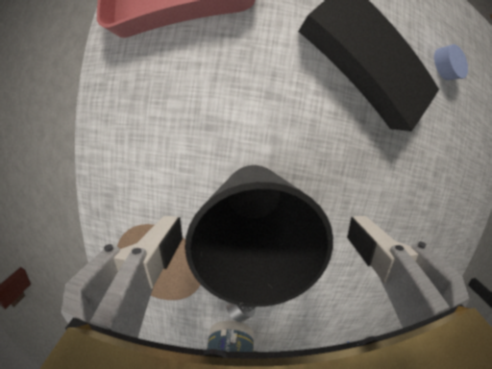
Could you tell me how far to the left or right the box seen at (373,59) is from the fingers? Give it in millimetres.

86 millimetres right to line up with the box seen at (373,59).

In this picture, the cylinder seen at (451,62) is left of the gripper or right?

Easy: right.

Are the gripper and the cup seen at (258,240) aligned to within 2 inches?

Yep.

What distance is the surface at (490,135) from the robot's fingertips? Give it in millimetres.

approx 373 millimetres

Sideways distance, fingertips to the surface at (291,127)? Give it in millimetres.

26 millimetres right.

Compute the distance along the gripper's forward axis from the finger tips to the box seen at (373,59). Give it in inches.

Something like 1.8 inches.

